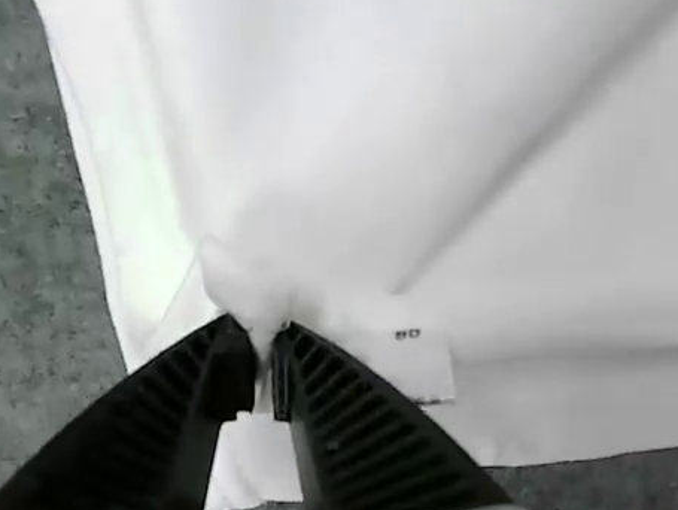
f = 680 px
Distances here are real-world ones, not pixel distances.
Q1. how far the spot at column 546, row 381 from the spot at column 666, row 67
No need to be exact.
A1. 0.07 m

Q2. How much distance separates the camera from the spot at column 546, row 381? No need to be exact.
A2. 0.15 m

Q3. Measure how far the spot at column 502, row 403 and the spot at column 146, row 428 are from each other. No need to be exact.
A3. 0.08 m

